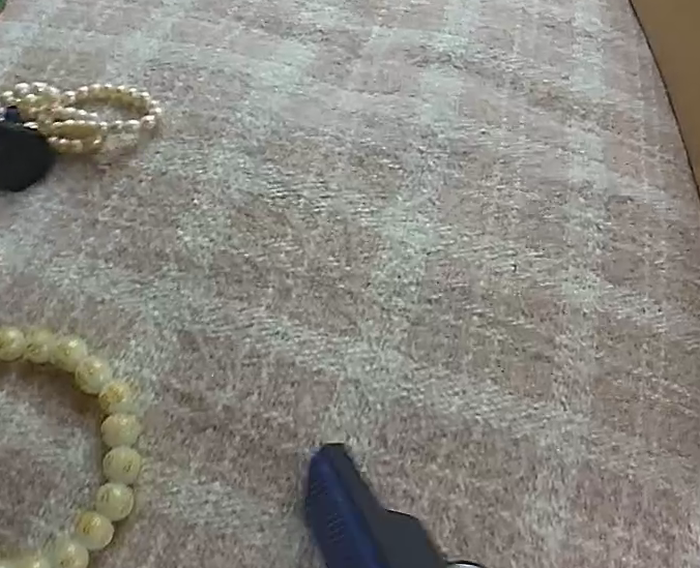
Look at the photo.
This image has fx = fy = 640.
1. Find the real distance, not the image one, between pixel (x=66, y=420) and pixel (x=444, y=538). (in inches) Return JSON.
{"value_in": 3.3}
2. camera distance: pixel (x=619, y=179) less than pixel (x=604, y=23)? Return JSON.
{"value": true}
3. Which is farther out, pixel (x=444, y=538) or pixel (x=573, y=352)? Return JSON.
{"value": "pixel (x=573, y=352)"}
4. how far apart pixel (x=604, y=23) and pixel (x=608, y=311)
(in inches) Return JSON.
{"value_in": 5.1}
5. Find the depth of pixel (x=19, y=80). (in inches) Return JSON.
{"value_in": 6.7}
